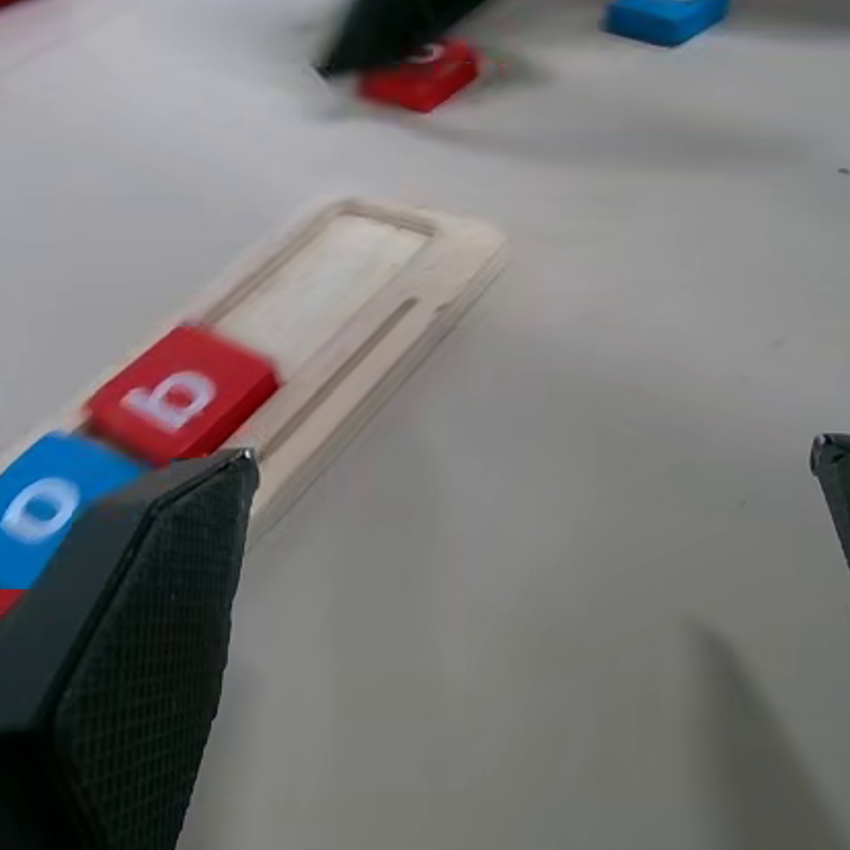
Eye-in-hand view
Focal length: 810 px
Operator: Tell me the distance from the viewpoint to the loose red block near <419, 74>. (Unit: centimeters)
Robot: 24.9 cm.
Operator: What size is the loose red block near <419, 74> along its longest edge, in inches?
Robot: 1.5 in.
